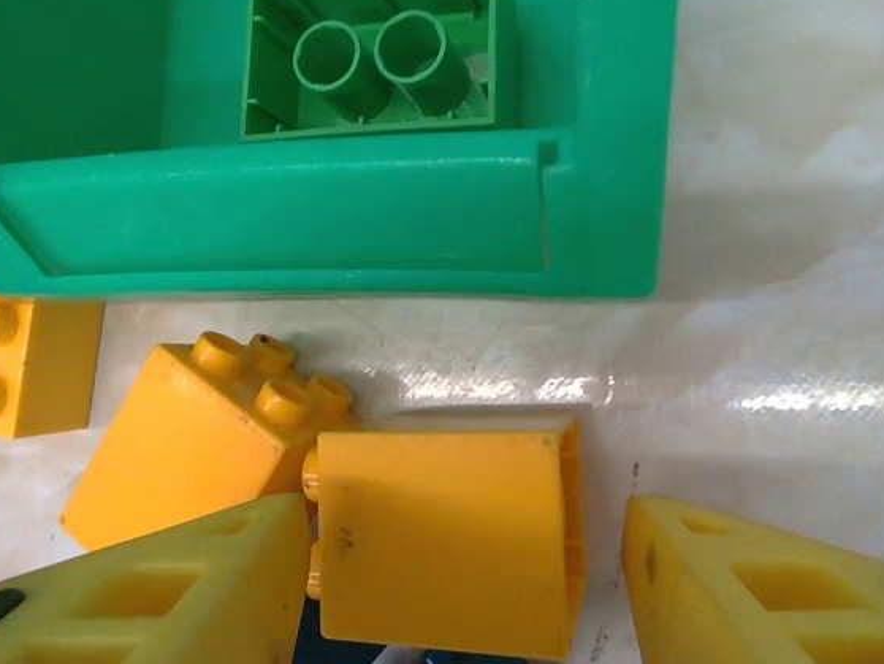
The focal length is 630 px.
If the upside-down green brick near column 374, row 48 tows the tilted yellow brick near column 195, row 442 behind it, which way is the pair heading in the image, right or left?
right
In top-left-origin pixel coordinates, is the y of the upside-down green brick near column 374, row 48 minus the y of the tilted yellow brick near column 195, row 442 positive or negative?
negative
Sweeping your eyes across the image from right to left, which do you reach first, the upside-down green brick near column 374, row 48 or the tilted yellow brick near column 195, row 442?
the upside-down green brick
